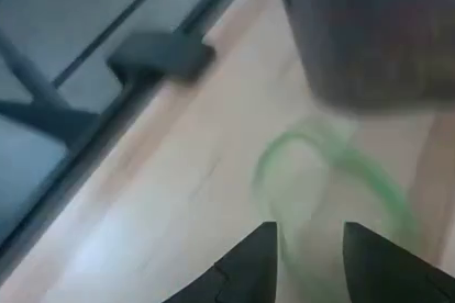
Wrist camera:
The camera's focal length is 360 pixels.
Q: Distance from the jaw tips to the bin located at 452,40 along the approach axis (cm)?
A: 2.4 cm.
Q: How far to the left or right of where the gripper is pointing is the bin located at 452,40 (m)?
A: 0.045 m right.
